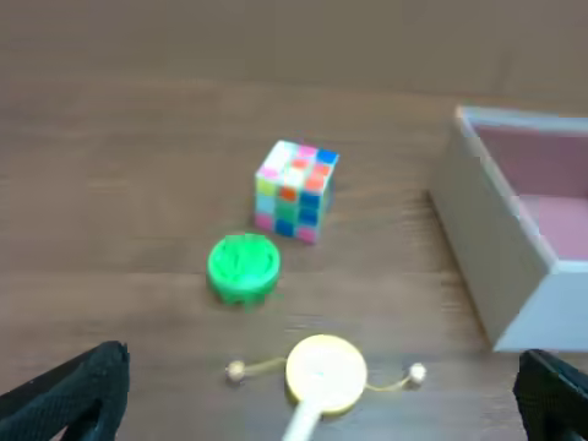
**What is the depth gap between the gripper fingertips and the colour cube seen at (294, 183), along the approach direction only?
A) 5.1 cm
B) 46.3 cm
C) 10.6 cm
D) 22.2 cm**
D)

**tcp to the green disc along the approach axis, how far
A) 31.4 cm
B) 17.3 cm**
B)

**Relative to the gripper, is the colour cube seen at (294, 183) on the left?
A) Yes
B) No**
A)

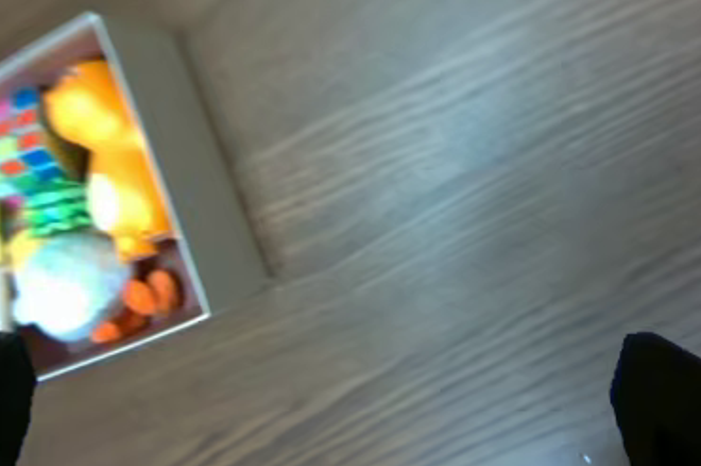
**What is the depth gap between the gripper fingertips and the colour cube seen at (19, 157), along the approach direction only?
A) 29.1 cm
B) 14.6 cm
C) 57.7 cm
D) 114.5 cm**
A)

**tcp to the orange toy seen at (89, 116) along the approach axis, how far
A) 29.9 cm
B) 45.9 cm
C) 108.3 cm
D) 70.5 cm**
A)

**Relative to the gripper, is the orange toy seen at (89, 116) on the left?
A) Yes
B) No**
A)

